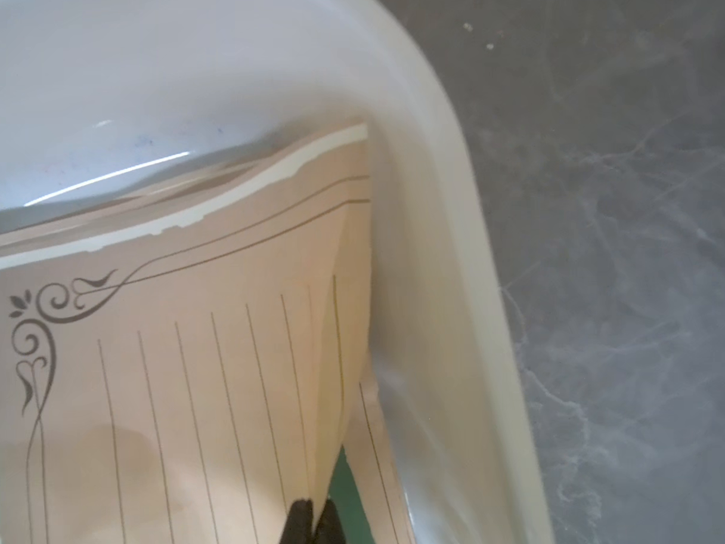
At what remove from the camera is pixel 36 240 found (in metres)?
0.110

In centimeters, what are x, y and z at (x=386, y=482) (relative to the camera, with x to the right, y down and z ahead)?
(0.7, 6.7, 13.7)

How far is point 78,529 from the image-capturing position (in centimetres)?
11.3

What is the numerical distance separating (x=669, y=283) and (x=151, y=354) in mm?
174

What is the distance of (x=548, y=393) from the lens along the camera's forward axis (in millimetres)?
149

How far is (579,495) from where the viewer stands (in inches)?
6.01

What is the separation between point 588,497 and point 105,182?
7.53 inches

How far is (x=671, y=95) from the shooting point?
152mm

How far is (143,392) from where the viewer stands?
0.117 metres

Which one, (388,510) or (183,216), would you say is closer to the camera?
(183,216)

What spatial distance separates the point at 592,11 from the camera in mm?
148

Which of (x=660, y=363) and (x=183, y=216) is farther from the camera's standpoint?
(x=660, y=363)

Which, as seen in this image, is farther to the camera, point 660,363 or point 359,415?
point 660,363

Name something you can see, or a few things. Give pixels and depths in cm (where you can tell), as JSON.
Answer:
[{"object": "storage box", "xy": [471, 255]}, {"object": "tan stationery paper sheet", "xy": [191, 427], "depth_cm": 12.0}]

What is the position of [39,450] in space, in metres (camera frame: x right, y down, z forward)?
(-0.103, 0.053, 0.112)

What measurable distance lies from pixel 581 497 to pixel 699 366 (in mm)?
59

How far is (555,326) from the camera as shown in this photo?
0.488 ft

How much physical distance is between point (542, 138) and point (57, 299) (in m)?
0.163
